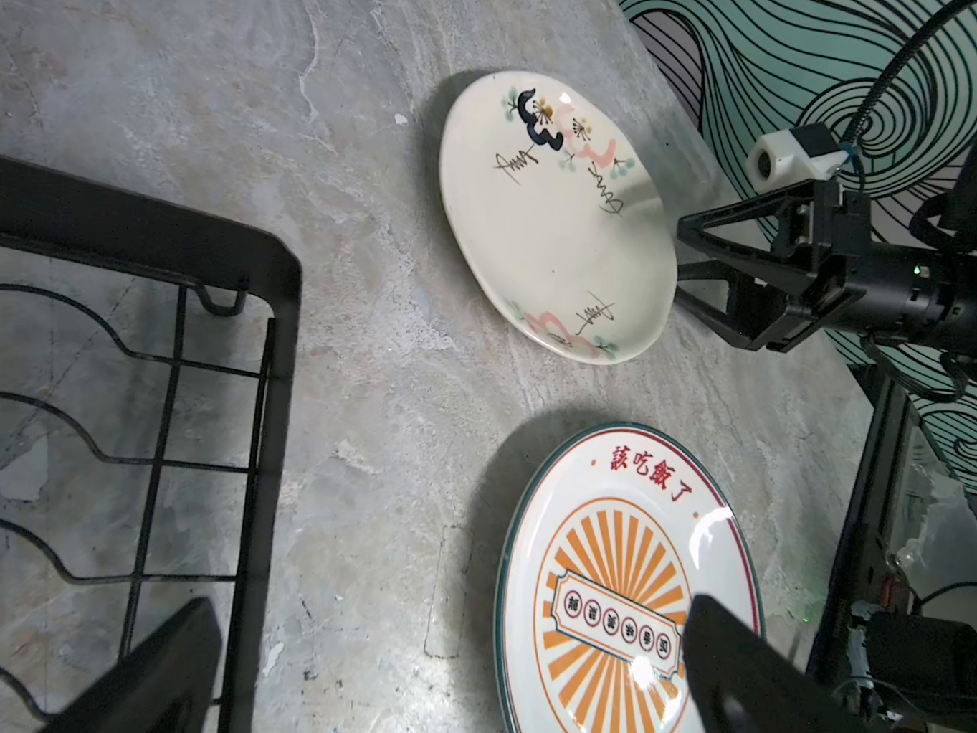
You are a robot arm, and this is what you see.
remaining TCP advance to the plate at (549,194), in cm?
28.8 cm.

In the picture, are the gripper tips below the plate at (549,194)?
Yes.

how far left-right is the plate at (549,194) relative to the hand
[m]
0.070 m right.

